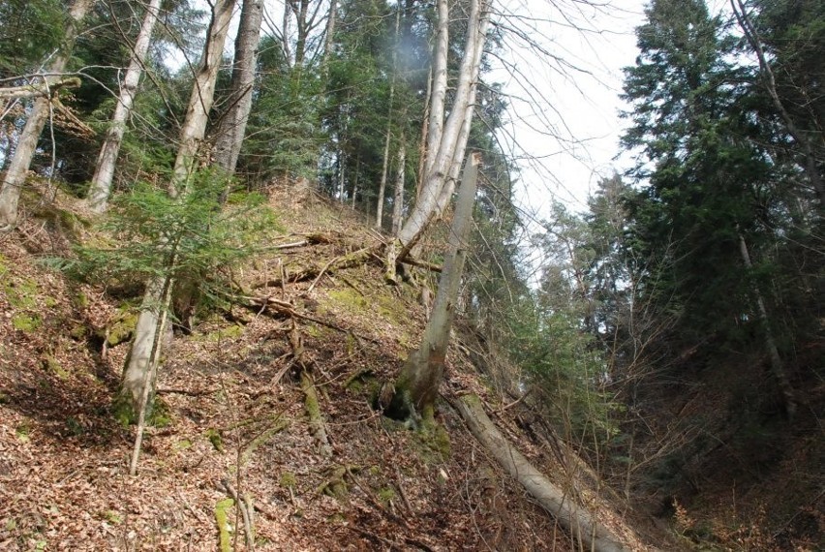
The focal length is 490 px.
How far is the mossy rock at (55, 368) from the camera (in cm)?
463.7
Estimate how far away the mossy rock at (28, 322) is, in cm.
485.5
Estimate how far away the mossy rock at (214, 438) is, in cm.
475.6
